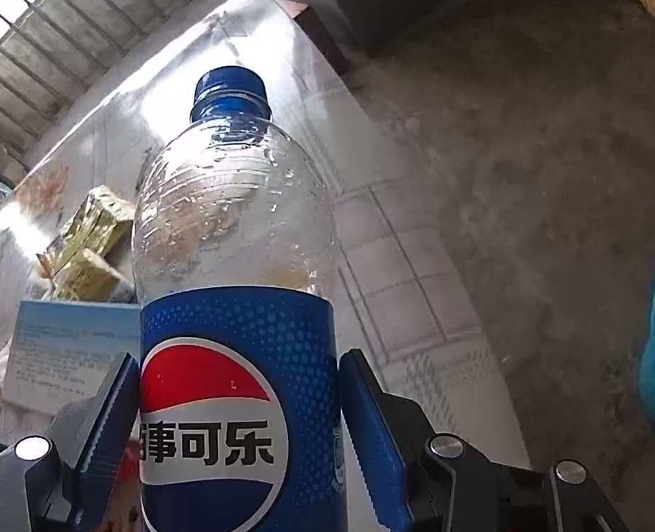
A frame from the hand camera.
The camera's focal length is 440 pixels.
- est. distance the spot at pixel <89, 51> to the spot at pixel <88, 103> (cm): 30.9
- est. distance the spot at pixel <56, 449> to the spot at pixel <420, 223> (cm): 20.1
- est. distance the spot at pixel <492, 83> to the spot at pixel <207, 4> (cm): 155.0
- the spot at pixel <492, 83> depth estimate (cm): 80.6
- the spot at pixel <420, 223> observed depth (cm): 23.1
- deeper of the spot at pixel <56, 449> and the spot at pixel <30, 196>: spot at pixel <30, 196>
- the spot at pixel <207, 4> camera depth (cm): 174.6
